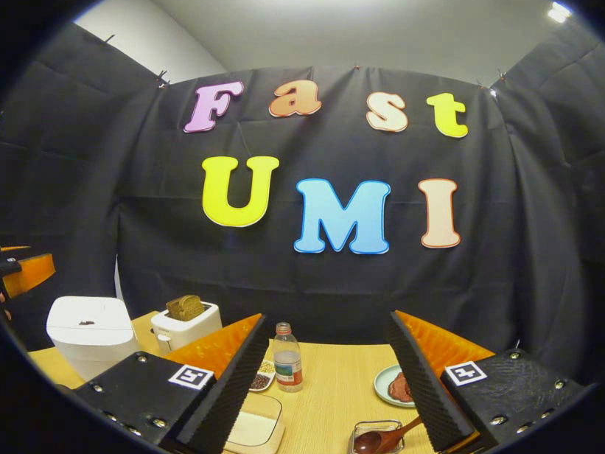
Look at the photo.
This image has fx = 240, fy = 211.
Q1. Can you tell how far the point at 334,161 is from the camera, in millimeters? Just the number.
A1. 870

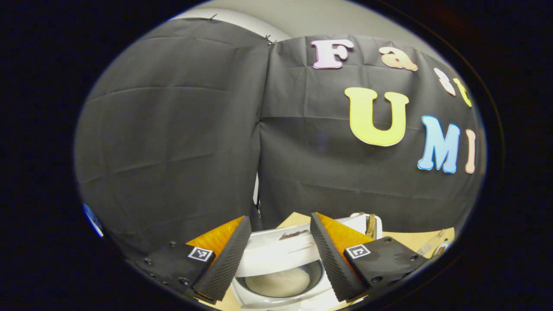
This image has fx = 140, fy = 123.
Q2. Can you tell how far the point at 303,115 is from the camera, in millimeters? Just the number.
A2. 642

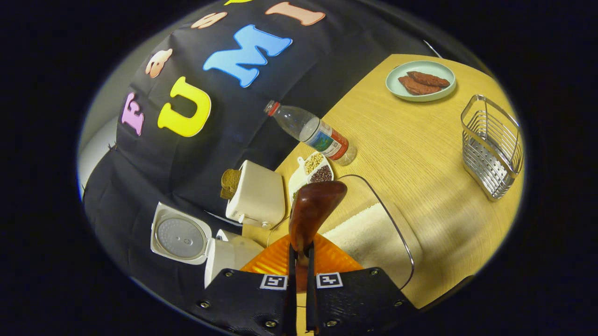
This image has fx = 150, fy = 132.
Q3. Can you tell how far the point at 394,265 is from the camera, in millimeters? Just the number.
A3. 142

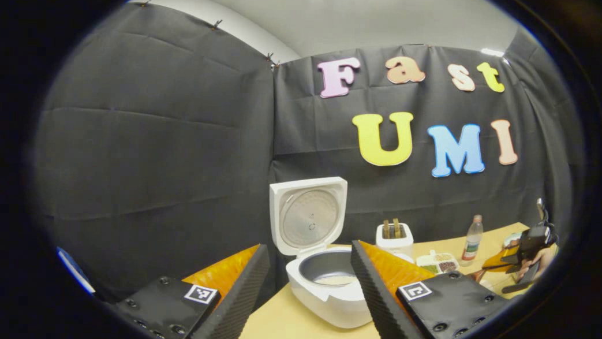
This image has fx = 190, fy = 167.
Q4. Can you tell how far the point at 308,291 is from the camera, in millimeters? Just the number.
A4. 350

